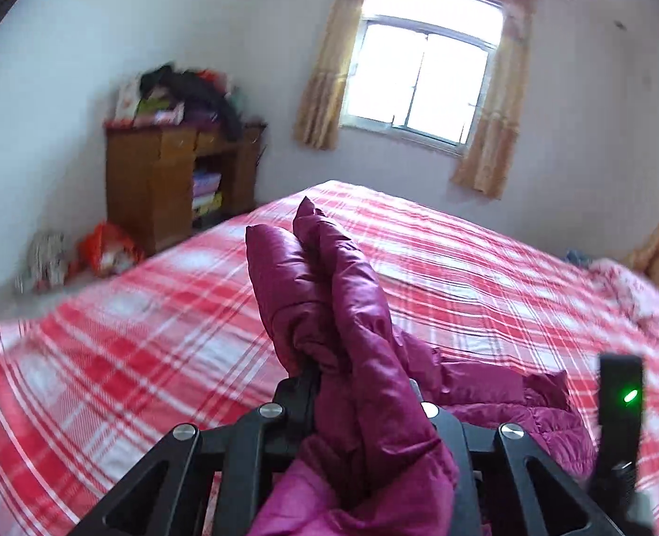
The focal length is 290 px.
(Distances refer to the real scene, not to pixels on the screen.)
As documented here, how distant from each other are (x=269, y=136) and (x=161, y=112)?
1136 mm

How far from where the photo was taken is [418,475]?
0.175 ft

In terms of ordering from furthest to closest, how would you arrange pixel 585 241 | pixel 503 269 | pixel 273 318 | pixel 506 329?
pixel 585 241
pixel 503 269
pixel 506 329
pixel 273 318

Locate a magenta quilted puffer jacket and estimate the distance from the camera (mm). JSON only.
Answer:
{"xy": [323, 285], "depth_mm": 119}

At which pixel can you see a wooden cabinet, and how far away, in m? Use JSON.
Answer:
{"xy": [168, 177], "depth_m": 1.357}

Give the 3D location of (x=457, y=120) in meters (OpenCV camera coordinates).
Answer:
(0.950, -1.130, 1.811)

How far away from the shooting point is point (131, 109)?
1187 mm

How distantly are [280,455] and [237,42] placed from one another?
2811 millimetres

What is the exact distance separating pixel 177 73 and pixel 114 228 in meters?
1.01

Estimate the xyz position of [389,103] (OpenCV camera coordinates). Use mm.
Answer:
(439, -1266, 1910)

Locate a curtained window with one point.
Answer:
(422,74)

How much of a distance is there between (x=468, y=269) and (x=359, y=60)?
6.552 feet

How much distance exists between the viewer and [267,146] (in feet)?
7.21

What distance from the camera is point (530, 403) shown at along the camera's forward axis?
0.806 ft

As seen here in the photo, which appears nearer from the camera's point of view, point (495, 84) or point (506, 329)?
point (506, 329)

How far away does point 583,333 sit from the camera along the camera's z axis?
1.603 feet

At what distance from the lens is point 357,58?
1796 millimetres

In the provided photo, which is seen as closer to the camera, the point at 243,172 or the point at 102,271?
the point at 102,271

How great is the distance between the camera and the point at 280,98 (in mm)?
2007

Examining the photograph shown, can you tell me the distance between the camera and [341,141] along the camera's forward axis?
205.0 centimetres
